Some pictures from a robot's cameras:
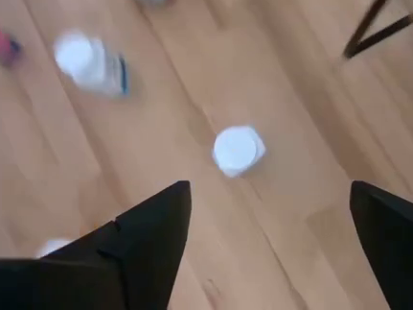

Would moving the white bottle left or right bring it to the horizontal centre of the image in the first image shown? Right.
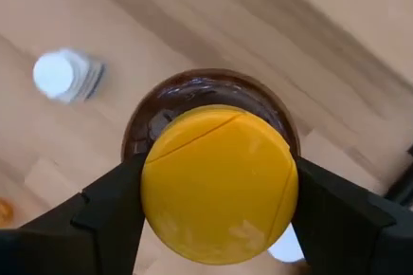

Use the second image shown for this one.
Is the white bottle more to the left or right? Left.
